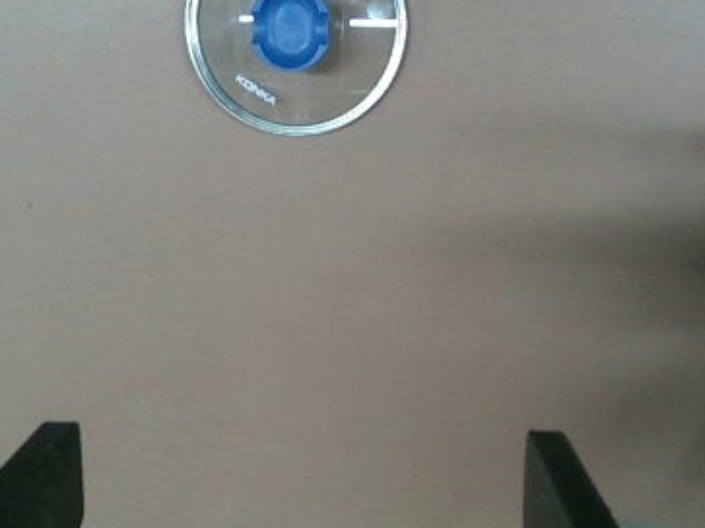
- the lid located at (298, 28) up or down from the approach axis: up
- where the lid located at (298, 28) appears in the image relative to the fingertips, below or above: above
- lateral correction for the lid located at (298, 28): left
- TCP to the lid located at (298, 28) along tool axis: 386 mm
